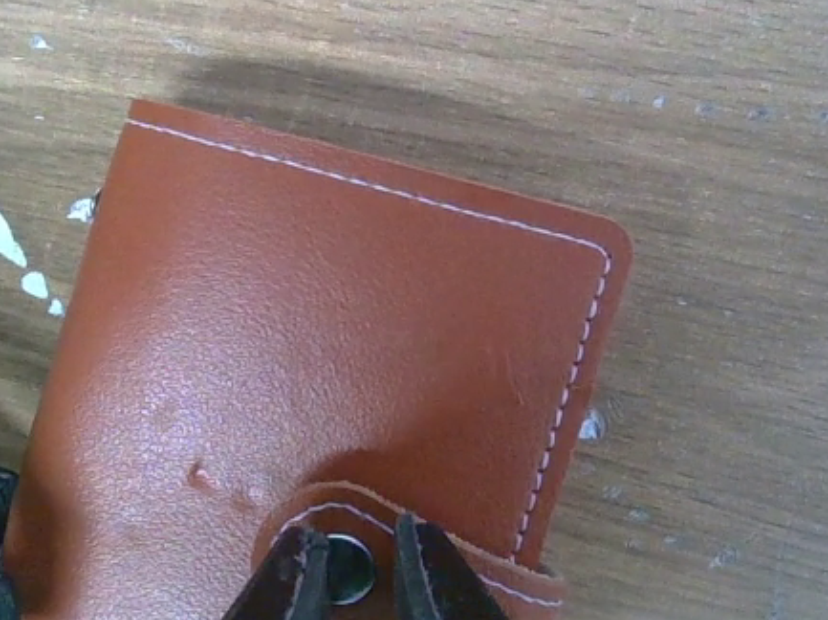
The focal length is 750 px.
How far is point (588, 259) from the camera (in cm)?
9.4
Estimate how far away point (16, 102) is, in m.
0.126
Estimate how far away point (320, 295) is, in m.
0.097
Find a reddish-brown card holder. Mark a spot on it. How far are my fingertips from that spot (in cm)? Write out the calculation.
Where the fingertips would meet: pixel (362, 566), depth ≈ 9.6 cm
Reddish-brown card holder: pixel (324, 335), depth ≈ 9.7 cm
Forward = object depth - fingertip depth = 9.7 - 9.6 = 0.1 cm
Right of the fingertips ≈ -0.5 cm
Down from the fingertips ≈ -2.9 cm
Distance = sqrt(forward^2 + right^2 + down^2) = sqrt(0.1^2 + (-0.5)^2 + (-2.9)^2) = 2.9 cm
